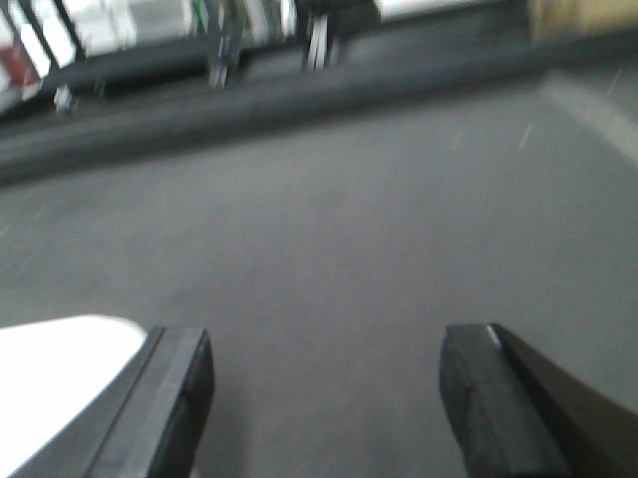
- what is distance between the surface at (342, 87) and the surface at (233, 122)
- ~22.1cm
- Give the depth of the surface at (202, 138) relative to the camera.
- ~97.3cm
- how far is the surface at (460, 319) from the surface at (452, 354) in real life
- ~35.9cm
